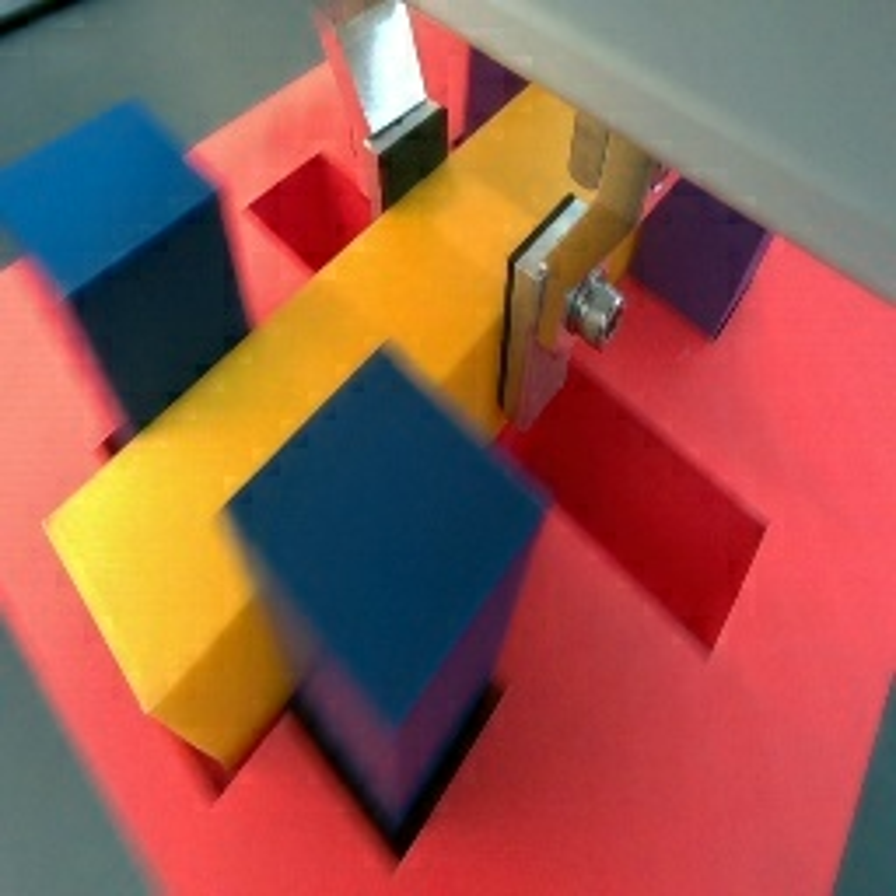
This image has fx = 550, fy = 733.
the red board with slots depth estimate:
12 cm
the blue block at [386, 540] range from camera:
7 cm
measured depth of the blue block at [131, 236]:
9 cm
